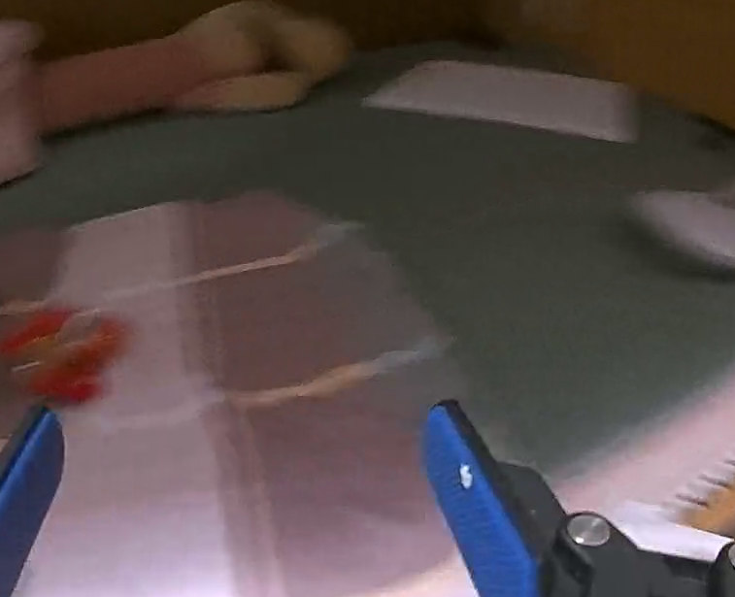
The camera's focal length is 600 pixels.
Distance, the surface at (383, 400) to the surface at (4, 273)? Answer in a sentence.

The estimated distance from the surface at (4, 273) to the surface at (383, 400) is 48.1 cm.

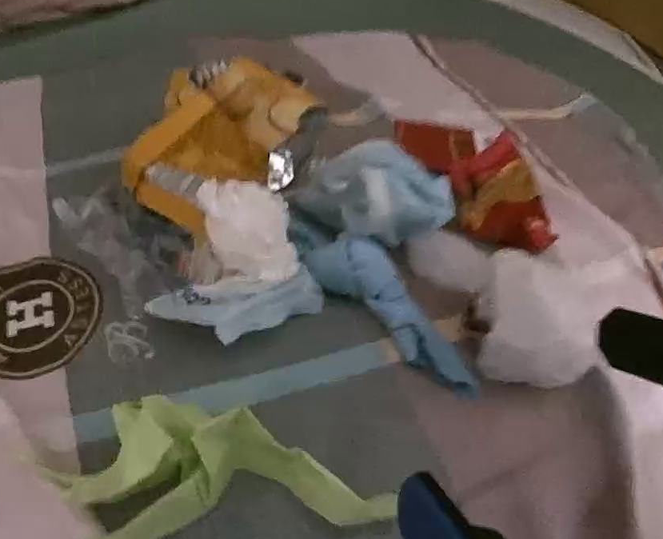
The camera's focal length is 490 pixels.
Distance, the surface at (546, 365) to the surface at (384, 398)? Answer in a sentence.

The estimated distance from the surface at (384, 398) to the surface at (546, 365) is 8.4 cm.

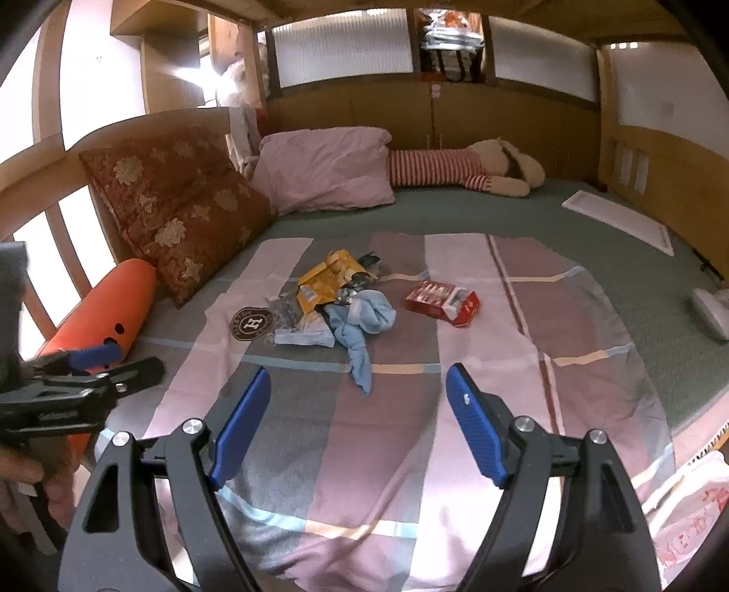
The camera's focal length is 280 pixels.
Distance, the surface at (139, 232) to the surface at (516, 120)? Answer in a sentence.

The estimated distance from the surface at (516, 120) to the surface at (139, 232) is 160.2 cm.

